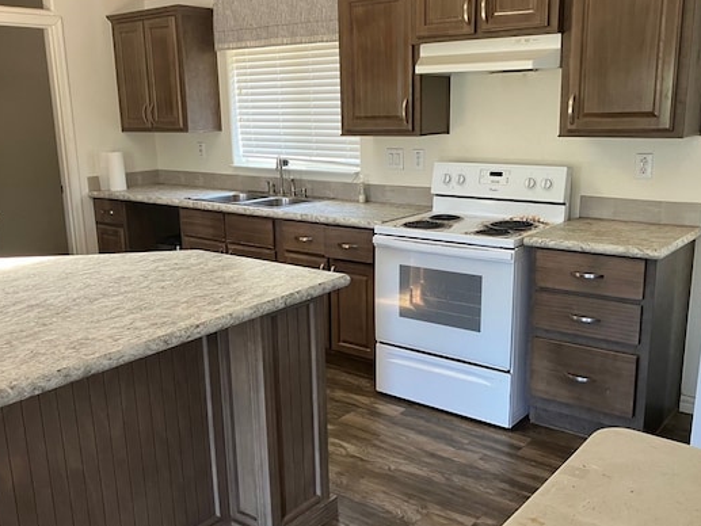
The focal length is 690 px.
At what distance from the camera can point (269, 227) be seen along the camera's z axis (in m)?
3.94

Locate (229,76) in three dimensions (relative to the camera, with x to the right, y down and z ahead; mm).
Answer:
(-834, -1288, 4790)

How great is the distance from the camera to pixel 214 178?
5.02 m

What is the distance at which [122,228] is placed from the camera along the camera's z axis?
15.8ft

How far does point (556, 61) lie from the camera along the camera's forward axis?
3023 mm

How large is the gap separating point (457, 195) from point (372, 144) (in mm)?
722

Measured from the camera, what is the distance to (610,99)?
287 cm

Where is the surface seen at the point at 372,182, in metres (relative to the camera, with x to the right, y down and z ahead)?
(0.13, -0.49, 4.17)

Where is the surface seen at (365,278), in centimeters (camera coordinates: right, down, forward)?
(8, 8, 361)

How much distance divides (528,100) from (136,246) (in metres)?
2.86

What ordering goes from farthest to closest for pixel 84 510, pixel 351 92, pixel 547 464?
pixel 351 92 > pixel 547 464 > pixel 84 510

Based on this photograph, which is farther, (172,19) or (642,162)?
(172,19)

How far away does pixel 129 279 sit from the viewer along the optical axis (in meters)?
2.13

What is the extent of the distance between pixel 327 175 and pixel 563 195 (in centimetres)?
162

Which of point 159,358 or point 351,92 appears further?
point 351,92

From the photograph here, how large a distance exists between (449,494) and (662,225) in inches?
61.7

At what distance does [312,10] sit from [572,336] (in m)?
2.47

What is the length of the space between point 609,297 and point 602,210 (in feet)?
2.24

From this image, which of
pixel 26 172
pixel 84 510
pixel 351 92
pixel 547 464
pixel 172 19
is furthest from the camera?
pixel 26 172

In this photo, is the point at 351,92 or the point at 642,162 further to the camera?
the point at 351,92

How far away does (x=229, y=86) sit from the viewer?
4797 mm

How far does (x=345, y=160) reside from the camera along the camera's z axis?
4332 millimetres

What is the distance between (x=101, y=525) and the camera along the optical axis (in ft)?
6.27
